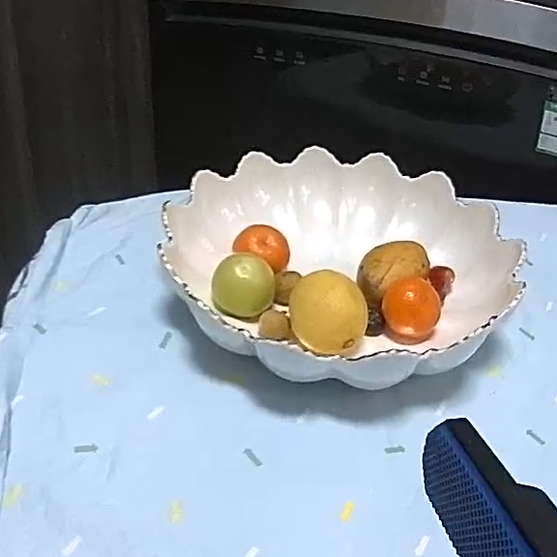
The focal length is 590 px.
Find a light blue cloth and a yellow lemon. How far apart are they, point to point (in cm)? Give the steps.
Light blue cloth: pixel (255, 532), depth ≈ 30.1 cm
Yellow lemon: pixel (328, 311), depth ≈ 38.5 cm
Gap in the image plane ≈ 12.7 cm
Depth gap = 38.5 - 30.1 = 8.4 cm
Distance = √(gap in the image plane² + depth gap²) = √(12.7² + 8.4²) = 15.2 cm
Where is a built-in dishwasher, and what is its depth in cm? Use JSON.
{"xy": [362, 87], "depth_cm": 70.3}
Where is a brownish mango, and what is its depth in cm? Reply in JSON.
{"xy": [393, 268], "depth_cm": 44.6}
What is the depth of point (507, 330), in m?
0.43
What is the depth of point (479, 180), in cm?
68.4
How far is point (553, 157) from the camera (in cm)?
61.7
